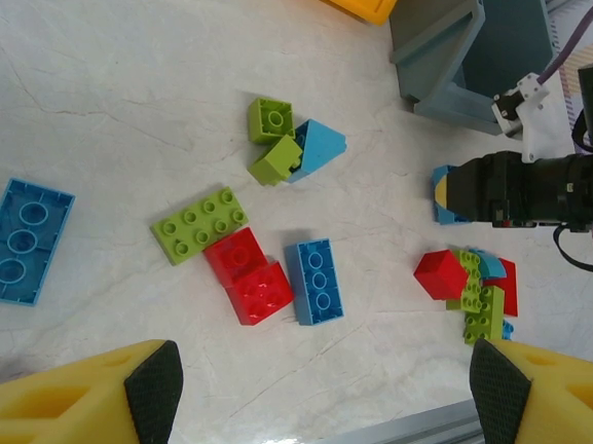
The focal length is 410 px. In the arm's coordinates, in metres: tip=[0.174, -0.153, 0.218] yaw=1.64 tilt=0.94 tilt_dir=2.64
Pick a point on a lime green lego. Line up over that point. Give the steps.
Lime green lego: pixel (192, 228)
Going straight down, the gripper lands at: (131, 344)
Offset right in the image ~ 0.029 m
Offset up in the image ~ 0.076 m
Image right, in the arm's axes = (cos(yaw), sin(yaw)) = (cos(1.64), sin(1.64)) = (-0.069, 0.998)
Image up, in the arm's axes = (-sin(yaw), cos(yaw)) = (-0.998, -0.069)
Move = offset right * image right + offset up * image up = 0.029 * (-0.069, 0.998) + 0.076 * (-0.998, -0.069) = (-0.078, 0.024) m
Target = tip + move = (0.174, -0.153) + (-0.078, 0.024) = (0.096, -0.129) m
Distance to move = sqrt((-0.078)**2 + 0.024**2) = 0.082 m
Lined up already (within 0.02 m)? 0.082 >= 0.02, so no
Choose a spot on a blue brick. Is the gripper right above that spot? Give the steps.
Blue brick: pixel (35, 212)
Going straight down, the gripper lands at: (131, 344)
Offset right in the image ~ -0.062 m
Offset up in the image ~ 0.071 m
Image right, in the arm's axes = (cos(yaw), sin(yaw)) = (cos(1.64), sin(1.64)) = (-0.069, 0.998)
Image up, in the arm's axes = (-sin(yaw), cos(yaw)) = (-0.998, -0.069)
Move = offset right * image right + offset up * image up = -0.062 * (-0.069, 0.998) + 0.071 * (-0.998, -0.069) = (-0.067, -0.067) m
Target = tip + move = (0.174, -0.153) + (-0.067, -0.067) = (0.107, -0.220) m
Distance to move = sqrt((-0.067)**2 + (-0.067)**2) = 0.095 m
Lined up (within 0.02 m)? 0.095 >= 0.02, so no
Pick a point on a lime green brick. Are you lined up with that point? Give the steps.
Lime green brick: pixel (272, 167)
Going straight down, the gripper lands at: (131, 344)
Offset right in the image ~ 0.078 m
Offset up in the image ~ 0.126 m
Image right, in the arm's axes = (cos(yaw), sin(yaw)) = (cos(1.64), sin(1.64)) = (-0.069, 0.998)
Image up, in the arm's axes = (-sin(yaw), cos(yaw)) = (-0.998, -0.069)
Move = offset right * image right + offset up * image up = 0.078 * (-0.069, 0.998) + 0.126 * (-0.998, -0.069) = (-0.131, 0.069) m
Target = tip + move = (0.174, -0.153) + (-0.131, 0.069) = (0.043, -0.084) m
Distance to move = sqrt((-0.131)**2 + 0.069**2) = 0.148 m
Lined up (within 0.02 m)? 0.148 >= 0.02, so no
